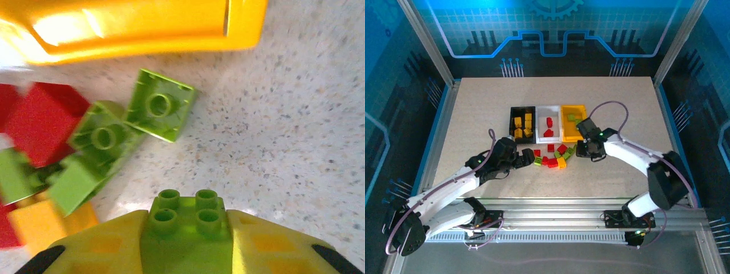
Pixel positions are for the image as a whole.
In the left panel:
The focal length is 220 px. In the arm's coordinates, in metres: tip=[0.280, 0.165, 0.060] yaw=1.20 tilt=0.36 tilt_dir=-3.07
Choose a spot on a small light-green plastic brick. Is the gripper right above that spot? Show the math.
Small light-green plastic brick: at (186, 221)
Where the gripper would land: (186, 222)
Gap right in the picture ~ 0.002 m
Gap up in the picture ~ 0.005 m
Picture right, in the arm's axes = (cos(yaw), sin(yaw)) = (cos(1.20), sin(1.20)) = (0.362, 0.932)
Picture up, in the arm's axes = (-sin(yaw), cos(yaw)) = (-0.932, 0.362)
Move = gap right * picture right + gap up * picture up = 0.002 * (0.362, 0.932) + 0.005 * (-0.932, 0.362) = (-0.004, 0.004) m
Goal = tip + move = (0.280, 0.165) + (-0.004, 0.004) = (0.276, 0.169) m
Distance to move = sqrt((-0.004)**2 + 0.004**2) = 0.006 m
Lined up (within 0.02 m)? 0.006 < 0.02, so yes
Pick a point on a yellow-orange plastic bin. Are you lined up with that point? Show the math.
Yellow-orange plastic bin: at (142, 29)
Where the gripper would land: (186, 222)
Gap right in the picture ~ -0.021 m
Gap up in the picture ~ 0.082 m
Picture right, in the arm's axes = (cos(yaw), sin(yaw)) = (cos(1.20), sin(1.20)) = (0.362, 0.932)
Picture up, in the arm's axes = (-sin(yaw), cos(yaw)) = (-0.932, 0.362)
Move = gap right * picture right + gap up * picture up = -0.021 * (0.362, 0.932) + 0.082 * (-0.932, 0.362) = (-0.084, 0.010) m
Goal = tip + move = (0.280, 0.165) + (-0.084, 0.010) = (0.196, 0.175) m
Distance to move = sqrt((-0.084)**2 + 0.010**2) = 0.085 m
Lined up (within 0.02 m)? 0.085 >= 0.02, so no
